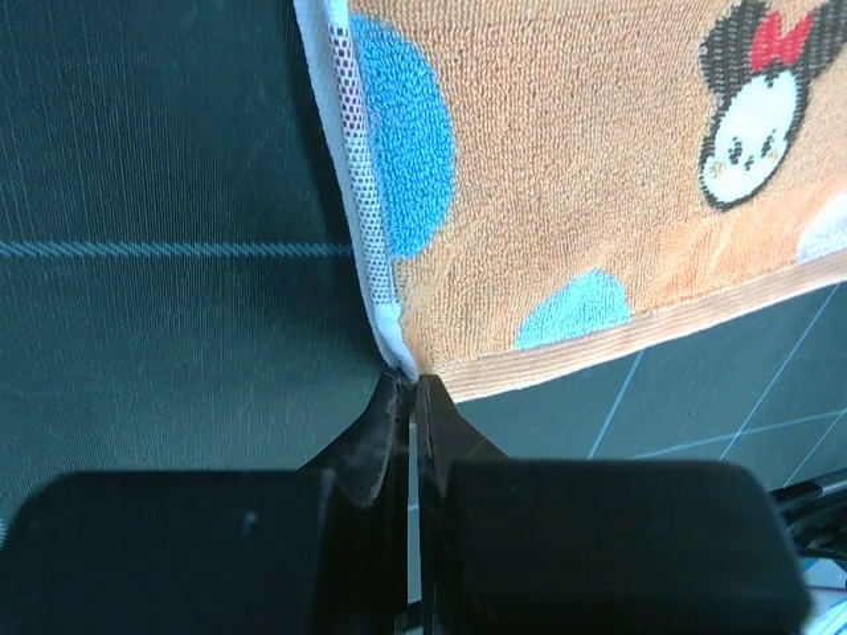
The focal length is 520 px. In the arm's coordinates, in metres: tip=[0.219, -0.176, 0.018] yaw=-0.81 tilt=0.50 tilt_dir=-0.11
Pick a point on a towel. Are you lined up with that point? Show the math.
Towel: at (584, 181)
Where the gripper would land: (404, 370)
Gap right in the picture ≈ 0.051 m
Gap up in the picture ≈ 0.052 m
Picture right, in the arm's axes = (cos(yaw), sin(yaw)) = (cos(-0.81), sin(-0.81)) = (0.689, -0.724)
Picture up, in the arm's axes = (-sin(yaw), cos(yaw)) = (0.724, 0.689)
Move = gap right · picture right + gap up · picture up = 0.051 · (0.689, -0.724) + 0.052 · (0.724, 0.689) = (0.073, -0.001) m
Goal = tip + move = (0.219, -0.176) + (0.073, -0.001) = (0.292, -0.177) m
Length of the move = √(0.073² + (-0.001)²) = 0.073 m
Lined up (within 0.02 m)? 0.073 ≥ 0.02, so no
